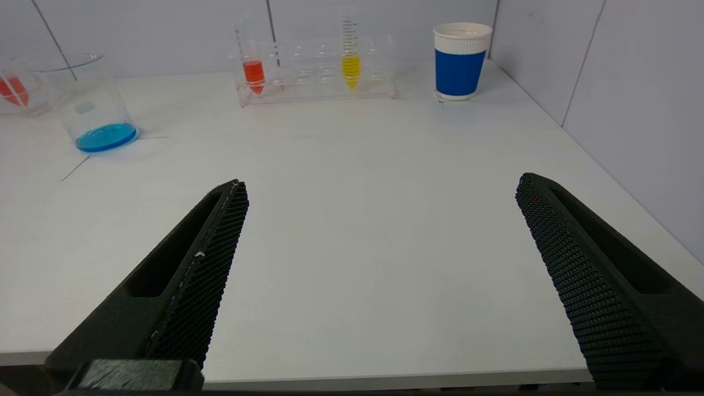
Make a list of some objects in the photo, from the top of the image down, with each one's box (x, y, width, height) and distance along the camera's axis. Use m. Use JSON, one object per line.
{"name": "test tube", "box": [341, 7, 20, 83], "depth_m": 0.519}
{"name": "test tube", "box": [236, 21, 30, 74], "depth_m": 0.546}
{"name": "blue white paper cup", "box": [433, 23, 59, 78], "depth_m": 0.467}
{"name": "clear test tube rack", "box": [230, 35, 165, 72], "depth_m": 0.564}
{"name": "clear beaker", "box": [27, 53, 111, 99], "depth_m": 0.408}

